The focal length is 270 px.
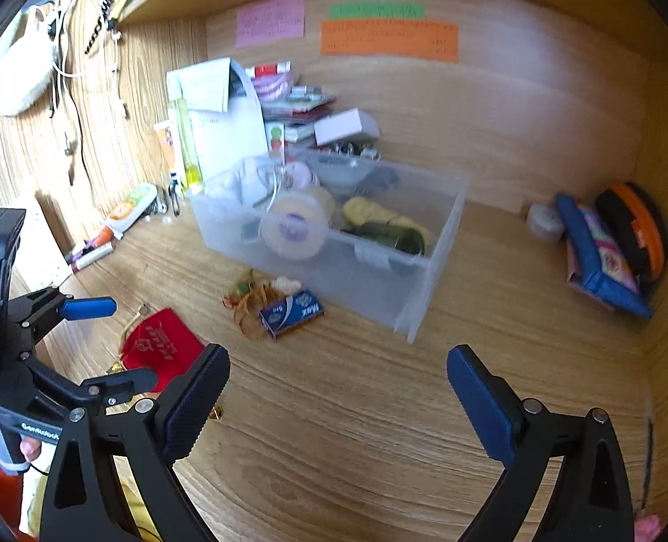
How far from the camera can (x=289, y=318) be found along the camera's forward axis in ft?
0.695

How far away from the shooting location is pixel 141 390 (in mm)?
131

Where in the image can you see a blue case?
(600, 253)

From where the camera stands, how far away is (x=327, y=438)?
5.77 inches

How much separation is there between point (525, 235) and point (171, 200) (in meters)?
0.563

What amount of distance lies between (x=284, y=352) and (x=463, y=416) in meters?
0.137

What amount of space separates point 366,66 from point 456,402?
0.432 metres

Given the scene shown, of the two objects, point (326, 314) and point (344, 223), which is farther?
point (344, 223)

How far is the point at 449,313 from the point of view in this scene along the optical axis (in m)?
0.221

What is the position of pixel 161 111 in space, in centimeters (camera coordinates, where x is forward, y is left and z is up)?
(36.4, 31.4, 29.0)

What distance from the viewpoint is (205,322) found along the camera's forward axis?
0.217 meters

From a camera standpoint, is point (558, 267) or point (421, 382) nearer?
point (421, 382)

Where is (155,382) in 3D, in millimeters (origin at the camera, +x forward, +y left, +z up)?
(141, 117, -72)

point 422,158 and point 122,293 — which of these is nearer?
point 122,293

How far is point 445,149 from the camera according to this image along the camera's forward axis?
359 mm

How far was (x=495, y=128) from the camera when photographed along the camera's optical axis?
0.994 feet

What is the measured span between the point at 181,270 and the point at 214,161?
0.221 m

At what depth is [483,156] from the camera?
0.336m

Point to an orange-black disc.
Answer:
(640, 231)
